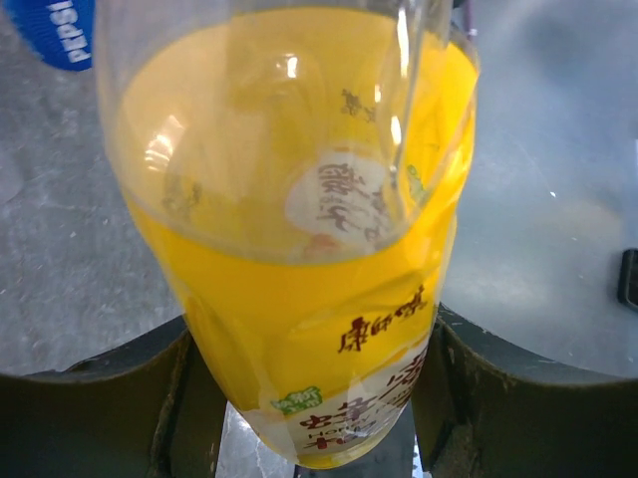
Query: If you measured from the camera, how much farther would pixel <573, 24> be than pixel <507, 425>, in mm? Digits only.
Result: 532
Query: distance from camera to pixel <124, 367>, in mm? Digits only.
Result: 72
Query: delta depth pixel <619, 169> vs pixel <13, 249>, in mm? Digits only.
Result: 259
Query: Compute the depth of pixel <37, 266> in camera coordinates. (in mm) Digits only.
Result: 305
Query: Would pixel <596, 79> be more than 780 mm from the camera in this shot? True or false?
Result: false
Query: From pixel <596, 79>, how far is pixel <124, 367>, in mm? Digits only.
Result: 731
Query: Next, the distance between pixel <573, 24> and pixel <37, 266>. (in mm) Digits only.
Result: 759
